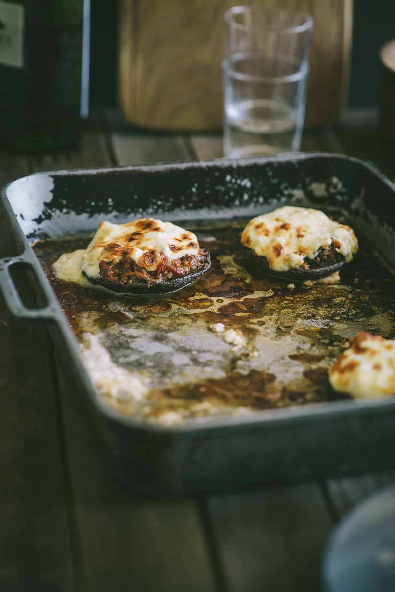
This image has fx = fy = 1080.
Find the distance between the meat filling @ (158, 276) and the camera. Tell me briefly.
In this image, the depth of the meat filling @ (158, 276) is roughly 75.4 cm.
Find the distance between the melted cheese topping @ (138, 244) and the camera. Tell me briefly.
In this image, the depth of the melted cheese topping @ (138, 244) is roughly 76.2 cm.
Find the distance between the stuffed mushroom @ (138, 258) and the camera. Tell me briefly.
In this image, the depth of the stuffed mushroom @ (138, 258) is roughly 75.0 cm.
